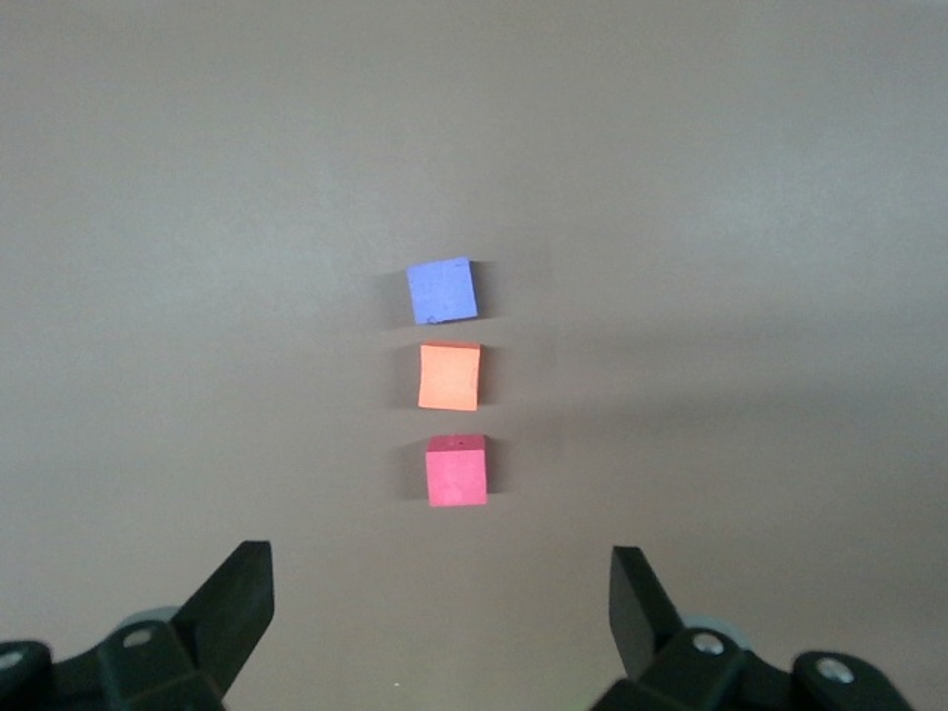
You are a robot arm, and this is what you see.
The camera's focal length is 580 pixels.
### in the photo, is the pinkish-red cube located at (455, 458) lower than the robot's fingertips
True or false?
False.

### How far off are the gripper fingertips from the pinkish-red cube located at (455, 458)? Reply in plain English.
Straight-line range from the fingertips to the pinkish-red cube located at (455, 458): 0.428 metres.

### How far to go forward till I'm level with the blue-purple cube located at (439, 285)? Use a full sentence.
In the pointing direction, the distance still to close between the jaws and the blue-purple cube located at (439, 285) is 0.412 metres.

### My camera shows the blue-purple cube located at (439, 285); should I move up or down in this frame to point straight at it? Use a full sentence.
Judging by the wrist camera, the tool tip reaches alignment with the blue-purple cube located at (439, 285) by moving up.

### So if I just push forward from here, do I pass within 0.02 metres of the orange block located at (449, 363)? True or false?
false

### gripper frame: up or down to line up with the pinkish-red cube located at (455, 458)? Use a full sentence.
For pointing at the pinkish-red cube located at (455, 458), the required vertical shift in gripper coordinates is down.

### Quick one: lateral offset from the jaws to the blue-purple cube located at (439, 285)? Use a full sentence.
Lining my fingers up with the blue-purple cube located at (439, 285) takes a sideways move of 0.029 metres left.

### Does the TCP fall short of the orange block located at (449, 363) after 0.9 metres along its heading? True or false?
false

